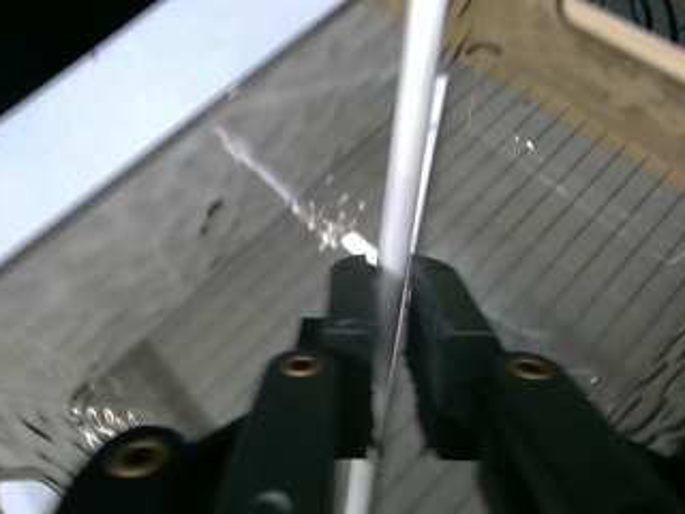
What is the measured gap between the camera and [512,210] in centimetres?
19.9

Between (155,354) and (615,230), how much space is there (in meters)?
0.20

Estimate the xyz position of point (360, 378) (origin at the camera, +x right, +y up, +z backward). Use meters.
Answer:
(0.003, -0.020, -0.076)

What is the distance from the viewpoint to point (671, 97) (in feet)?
0.61

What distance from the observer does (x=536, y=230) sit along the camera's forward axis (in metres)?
0.19

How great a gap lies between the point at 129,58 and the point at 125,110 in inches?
1.43

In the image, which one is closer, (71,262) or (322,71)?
(71,262)

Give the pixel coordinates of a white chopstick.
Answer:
[409, 138]

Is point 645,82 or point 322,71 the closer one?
point 322,71

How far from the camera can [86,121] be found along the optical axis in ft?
0.80

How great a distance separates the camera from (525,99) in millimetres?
220

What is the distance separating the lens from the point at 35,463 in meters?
0.15

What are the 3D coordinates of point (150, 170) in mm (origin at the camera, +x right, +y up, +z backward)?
(-58, 26, -141)

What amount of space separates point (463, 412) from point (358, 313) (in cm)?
2.3

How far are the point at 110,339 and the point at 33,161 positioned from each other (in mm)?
121

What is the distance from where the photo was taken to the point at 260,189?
187 mm

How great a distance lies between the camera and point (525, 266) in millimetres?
188

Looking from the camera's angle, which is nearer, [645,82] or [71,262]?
[71,262]
